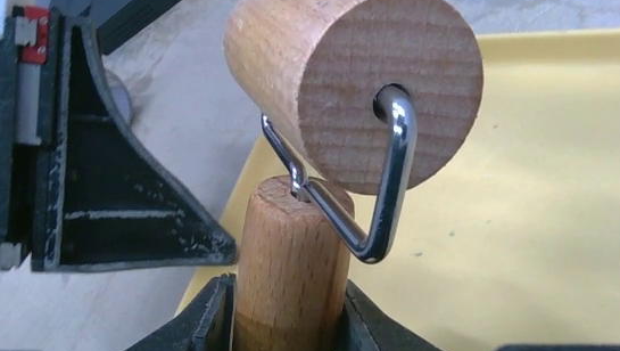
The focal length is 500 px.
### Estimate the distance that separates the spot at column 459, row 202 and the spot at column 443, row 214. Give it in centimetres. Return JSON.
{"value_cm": 0.7}

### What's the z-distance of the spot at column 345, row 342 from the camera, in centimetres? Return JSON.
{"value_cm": 10.1}

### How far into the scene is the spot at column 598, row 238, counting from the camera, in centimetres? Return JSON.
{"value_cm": 15.6}

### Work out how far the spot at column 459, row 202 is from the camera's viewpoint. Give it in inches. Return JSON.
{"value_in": 7.4}

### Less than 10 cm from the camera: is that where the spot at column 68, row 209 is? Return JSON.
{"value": false}

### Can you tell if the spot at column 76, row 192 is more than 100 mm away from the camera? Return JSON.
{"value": true}

